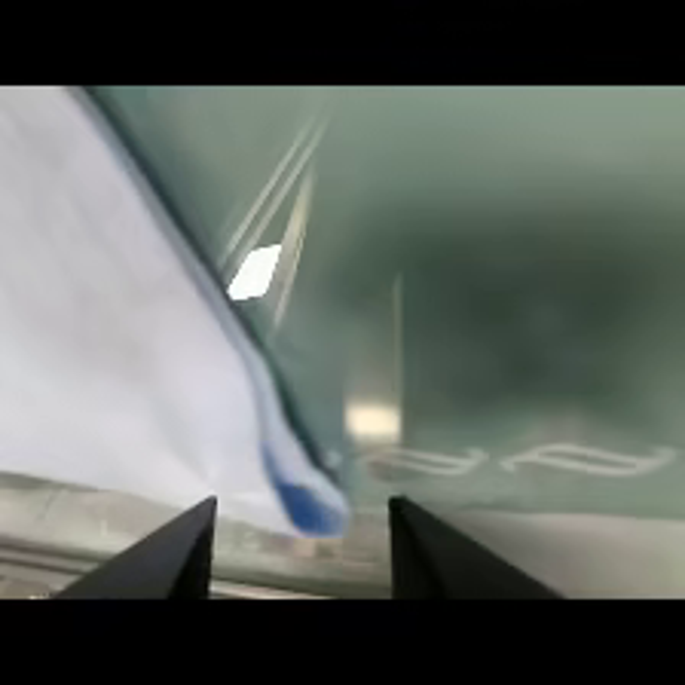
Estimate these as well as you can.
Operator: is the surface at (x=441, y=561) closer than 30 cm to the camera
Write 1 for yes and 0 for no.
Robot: 1
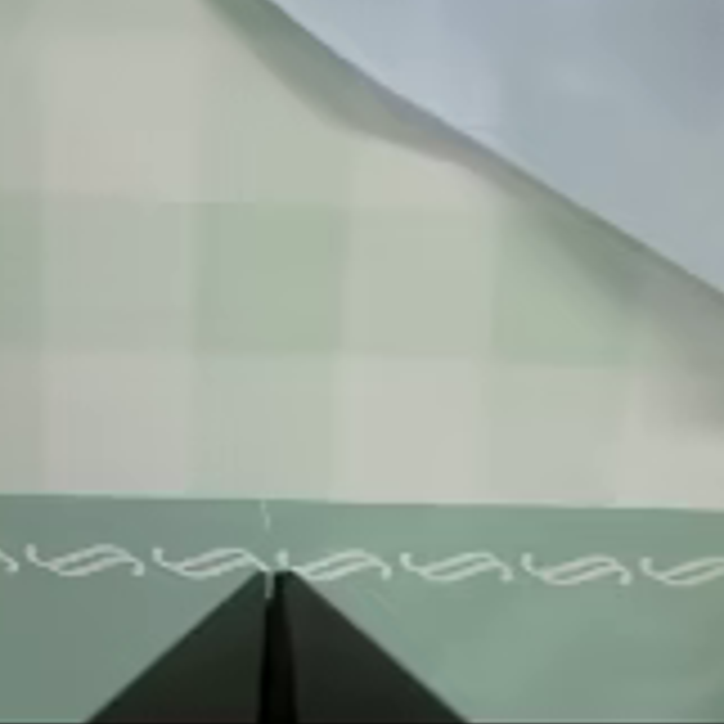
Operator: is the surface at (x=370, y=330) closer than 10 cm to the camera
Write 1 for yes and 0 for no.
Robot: 0
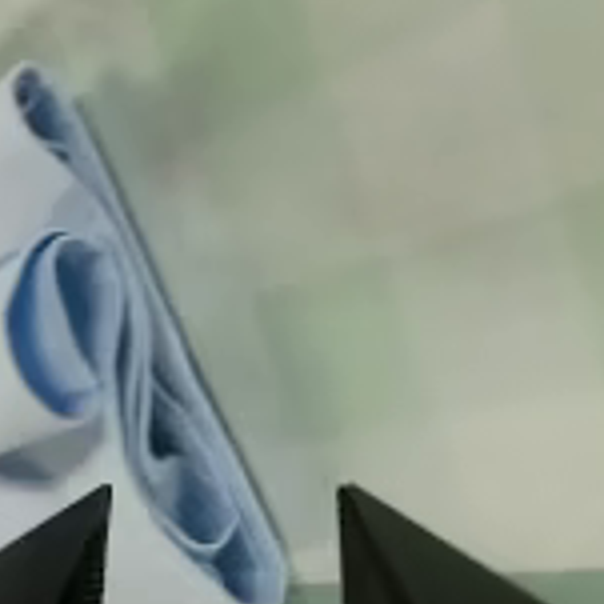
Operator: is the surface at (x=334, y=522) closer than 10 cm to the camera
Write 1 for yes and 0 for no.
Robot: 0
